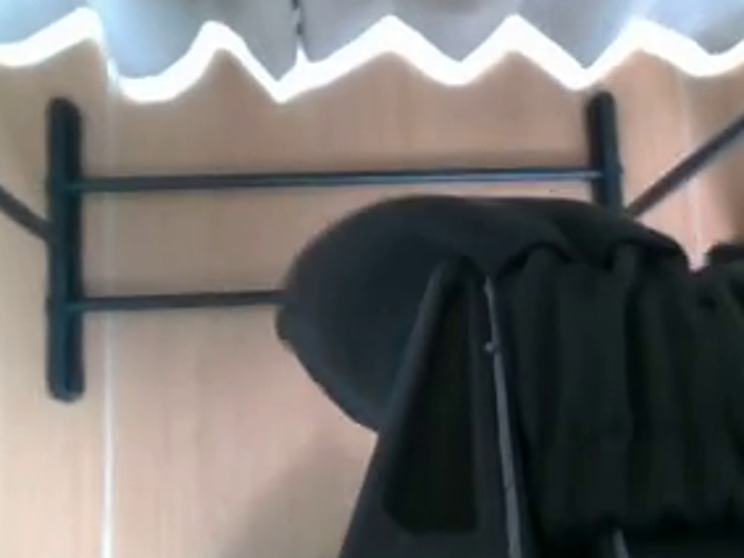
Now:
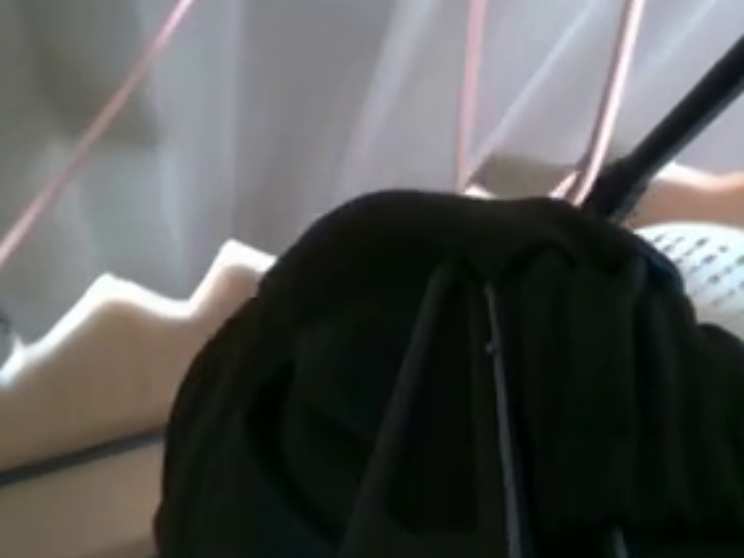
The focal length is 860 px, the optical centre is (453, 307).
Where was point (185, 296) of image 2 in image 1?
[460, 59]
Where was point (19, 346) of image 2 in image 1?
[302, 61]
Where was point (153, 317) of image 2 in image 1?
[426, 76]
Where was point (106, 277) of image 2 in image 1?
[391, 20]
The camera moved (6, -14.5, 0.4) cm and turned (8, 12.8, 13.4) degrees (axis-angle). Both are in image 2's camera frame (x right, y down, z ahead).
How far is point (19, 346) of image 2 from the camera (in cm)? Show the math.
Same point in image 1: (302, 61)
Lens distortion: small
Corrected for the turn = (302, 61) rotated by (-8, -12.8, -13.4) degrees = (58, 239)
Parallax in y = 239 - 346 = -107 px
Pixels from centre = 239 - 307 = -68 px
Depth = (focal length * move down - pixels from centre * move ahead) / parallax = (860 * (-14.5) - (-68) * 0.4) / (-107) = (-12470 - (-27.2)) / (-107) = -12442.8 / (-107) = 116.3 cm
